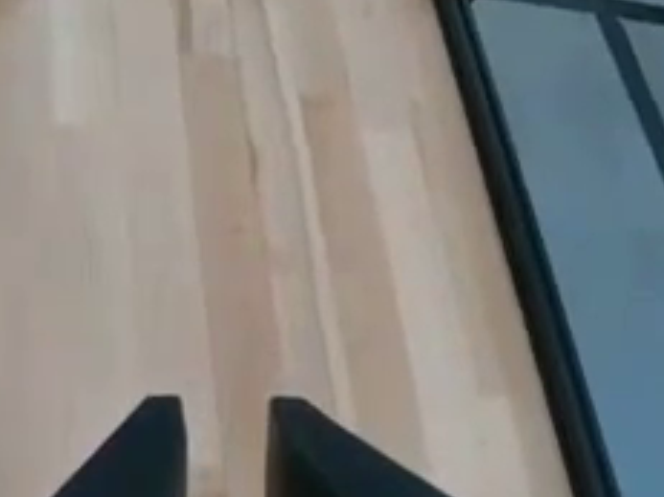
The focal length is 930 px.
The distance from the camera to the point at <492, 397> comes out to 26 inches.
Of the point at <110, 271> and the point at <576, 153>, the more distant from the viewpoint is the point at <576, 153>.
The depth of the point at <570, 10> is 97 inches.
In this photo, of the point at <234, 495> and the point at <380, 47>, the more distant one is the point at <380, 47>.
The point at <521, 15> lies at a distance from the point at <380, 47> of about 66 inches.
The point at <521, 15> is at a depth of 94 inches.
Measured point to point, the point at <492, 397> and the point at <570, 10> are 78 inches apart.
